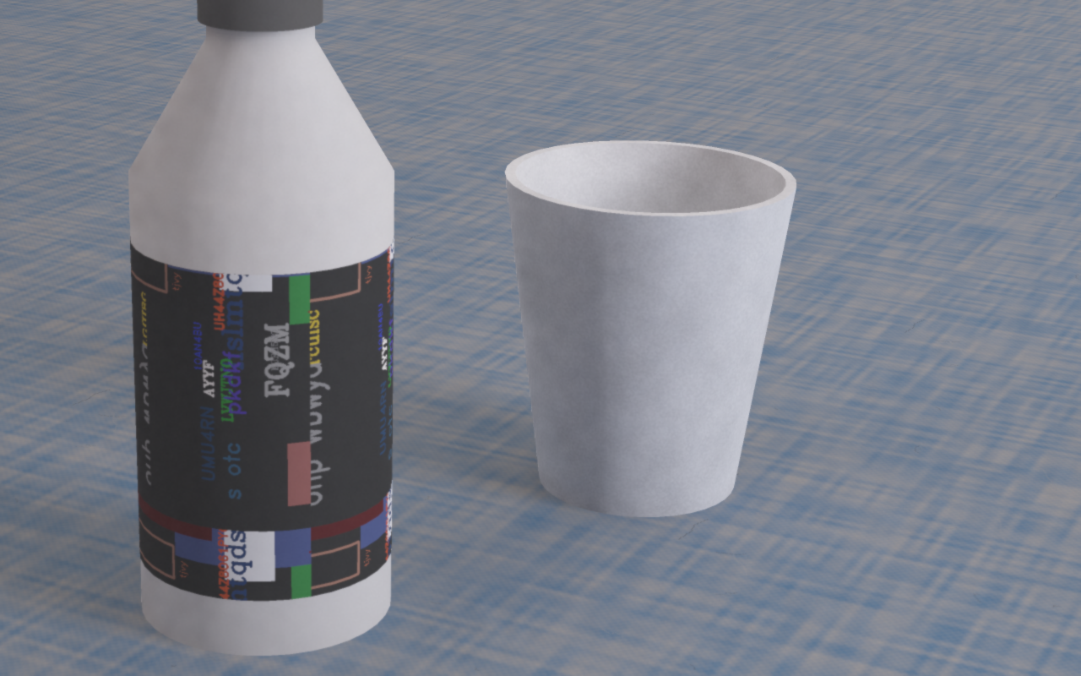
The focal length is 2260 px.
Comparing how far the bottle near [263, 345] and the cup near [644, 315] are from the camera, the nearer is the bottle.
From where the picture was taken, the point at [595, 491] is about 25.6 inches away.
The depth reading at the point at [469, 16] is 53.3 inches.
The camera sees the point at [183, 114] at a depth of 21.1 inches.
